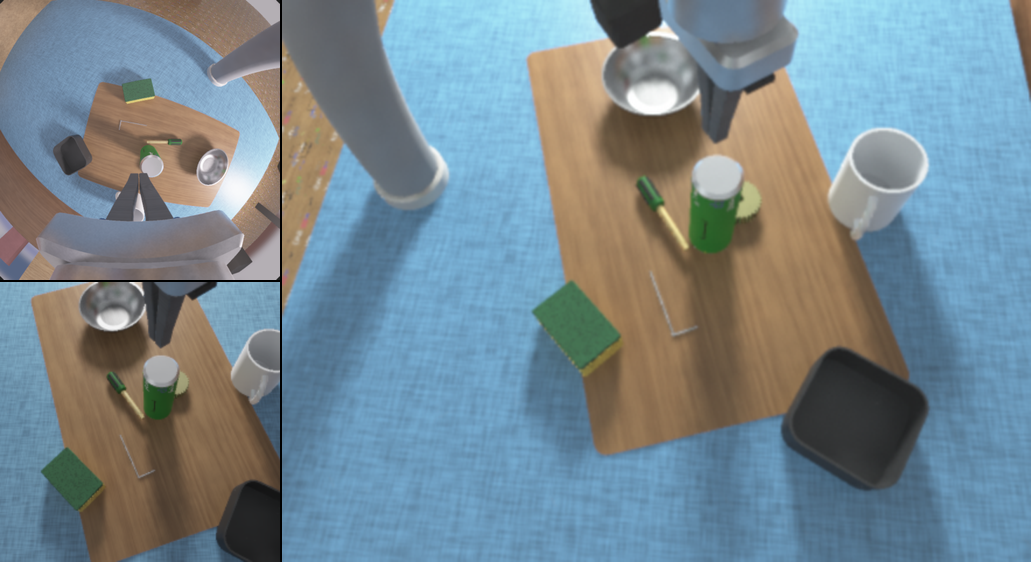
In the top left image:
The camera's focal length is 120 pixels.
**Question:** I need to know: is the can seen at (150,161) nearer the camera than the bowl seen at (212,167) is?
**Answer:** yes

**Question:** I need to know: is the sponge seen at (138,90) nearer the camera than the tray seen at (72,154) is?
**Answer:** yes

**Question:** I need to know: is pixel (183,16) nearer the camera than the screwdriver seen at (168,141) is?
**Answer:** no

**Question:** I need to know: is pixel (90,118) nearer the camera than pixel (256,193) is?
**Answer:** yes

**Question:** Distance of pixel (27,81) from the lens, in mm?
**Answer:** 357mm

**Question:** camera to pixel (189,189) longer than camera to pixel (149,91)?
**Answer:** yes

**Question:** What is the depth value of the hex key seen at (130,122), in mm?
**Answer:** 378mm

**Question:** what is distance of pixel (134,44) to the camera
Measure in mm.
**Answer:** 343mm

